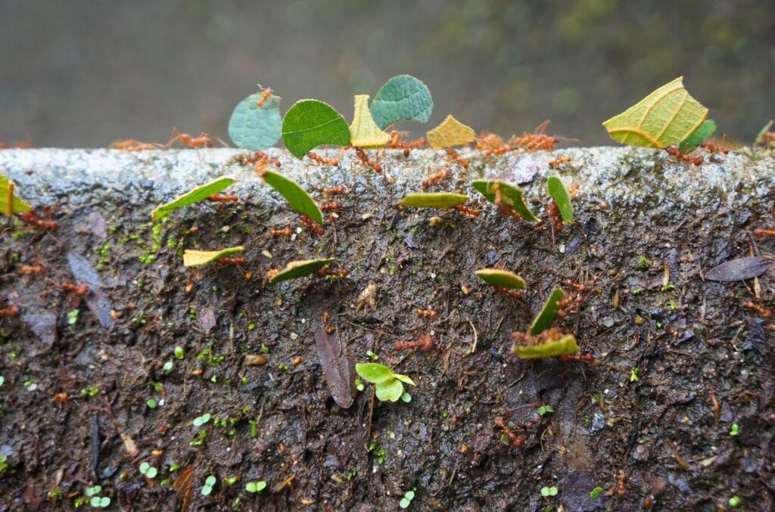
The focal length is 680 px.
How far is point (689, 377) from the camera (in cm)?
10.9
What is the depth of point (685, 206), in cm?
11.3
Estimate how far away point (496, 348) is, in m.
0.11
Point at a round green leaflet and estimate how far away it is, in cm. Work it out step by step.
Pixel: (313, 127)
Opposite edges: (283, 129), (349, 126)
Size in the image = sqrt((349 - 283)^2 + (129 - 126)^2) = 66 px
Actual size ≈ 1.1 cm
Depth = focal length * actual size / size in the image = 680 * 1.1 / 66 = 11.3 cm
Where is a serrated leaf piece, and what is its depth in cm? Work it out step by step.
Pixel: (658, 118)
Opposite edges: (608, 134), (701, 103)
Size in the image = sqrt((701 - 608)^2 + (134 - 103)^2) = 98 px
Actual size ≈ 1.7 cm
Depth = focal length * actual size / size in the image = 680 * 1.7 / 98 = 11.8 cm
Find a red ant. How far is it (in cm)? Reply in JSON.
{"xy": [191, 139], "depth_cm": 12.8}
